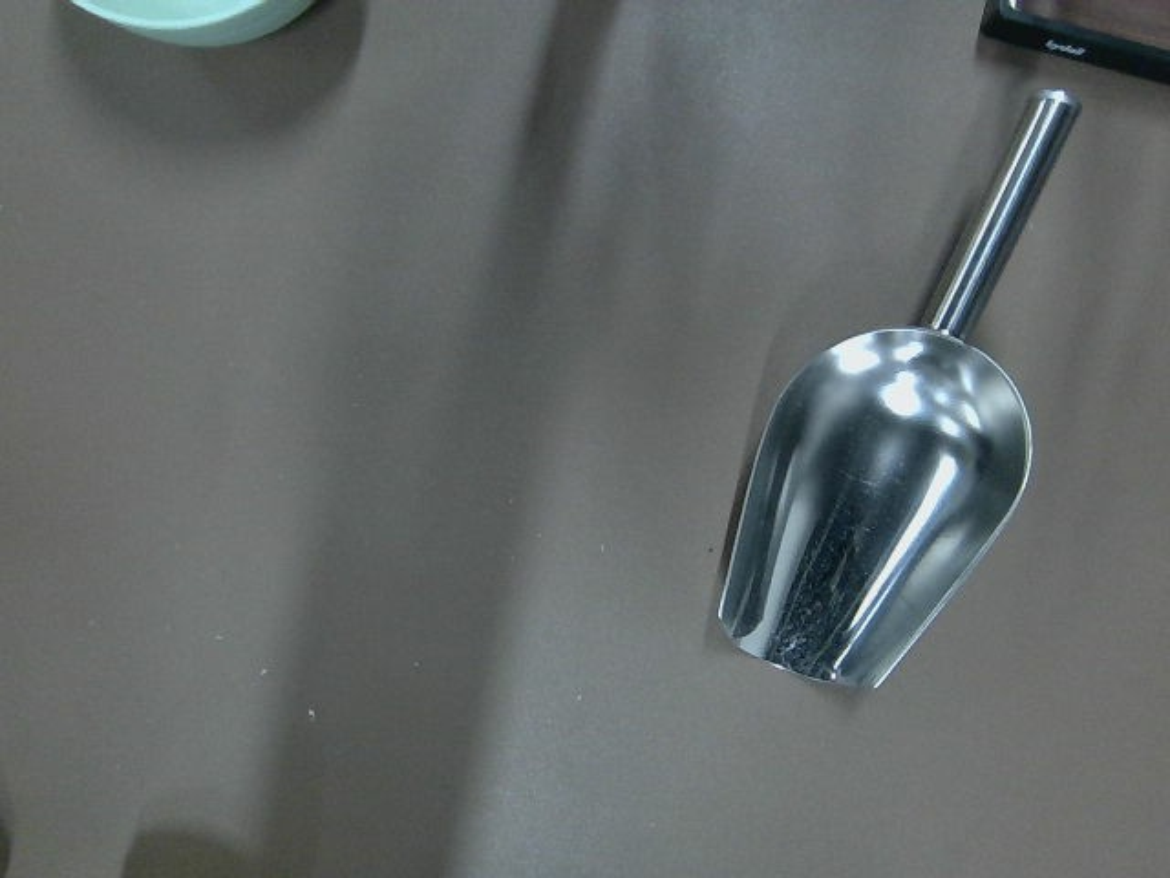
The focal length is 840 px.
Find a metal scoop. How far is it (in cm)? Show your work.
Pixel: (887, 480)
Edge pixels: (860, 336), (1029, 465)
Size in the image = √((1029 - 860)² + (465 - 336)²) = 213 px
Real size ≈ 7.9 cm
Depth = focal length × real size / size in the image = 840 × 7.9 / 213 = 31.2 cm
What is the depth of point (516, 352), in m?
0.359
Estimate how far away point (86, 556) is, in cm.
36.1
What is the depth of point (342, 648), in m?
0.358
